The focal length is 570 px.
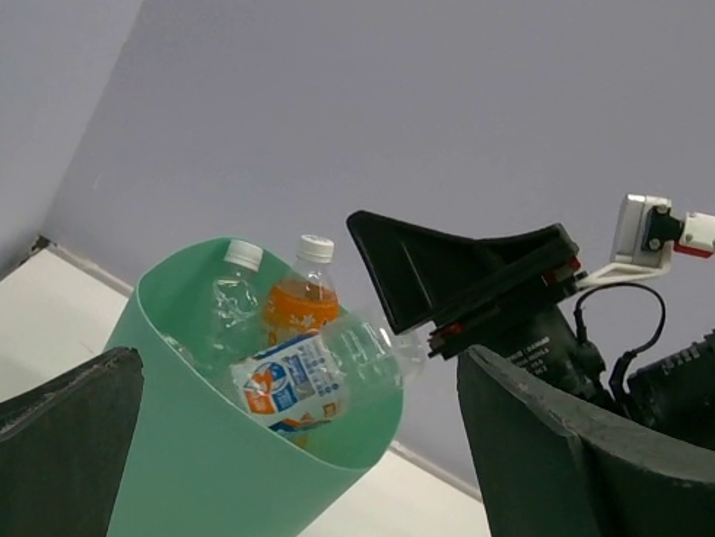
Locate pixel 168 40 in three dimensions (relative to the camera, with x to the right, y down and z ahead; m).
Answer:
(-0.225, -0.271, 0.674)

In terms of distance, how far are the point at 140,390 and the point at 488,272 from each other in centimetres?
20.4

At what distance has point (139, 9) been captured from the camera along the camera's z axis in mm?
656

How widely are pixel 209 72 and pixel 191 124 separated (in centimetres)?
6.8

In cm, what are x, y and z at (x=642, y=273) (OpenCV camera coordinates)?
(15.2, 0.3, 31.3)

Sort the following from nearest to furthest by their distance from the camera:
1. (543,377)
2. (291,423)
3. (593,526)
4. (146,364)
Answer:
(593,526), (543,377), (146,364), (291,423)

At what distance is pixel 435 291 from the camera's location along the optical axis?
0.313 metres

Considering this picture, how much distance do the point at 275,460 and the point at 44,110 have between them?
45.1 cm

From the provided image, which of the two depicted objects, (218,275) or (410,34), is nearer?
(218,275)

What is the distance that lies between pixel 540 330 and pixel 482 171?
1.486 ft

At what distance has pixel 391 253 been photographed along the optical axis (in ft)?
1.051

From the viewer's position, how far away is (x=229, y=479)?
1.110ft

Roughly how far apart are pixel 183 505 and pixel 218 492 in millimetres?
30

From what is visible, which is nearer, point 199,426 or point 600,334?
point 199,426

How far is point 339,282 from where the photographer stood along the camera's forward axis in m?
0.795

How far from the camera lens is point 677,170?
0.727 m

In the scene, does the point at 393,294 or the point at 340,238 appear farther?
the point at 340,238

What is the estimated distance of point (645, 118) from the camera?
0.702 meters

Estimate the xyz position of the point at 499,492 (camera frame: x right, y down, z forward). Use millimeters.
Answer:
(30, 47, 119)

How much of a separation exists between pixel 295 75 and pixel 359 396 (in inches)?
16.54

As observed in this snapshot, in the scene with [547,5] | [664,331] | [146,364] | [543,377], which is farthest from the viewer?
[664,331]

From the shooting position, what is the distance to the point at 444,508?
2.732 ft

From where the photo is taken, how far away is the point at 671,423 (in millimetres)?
283
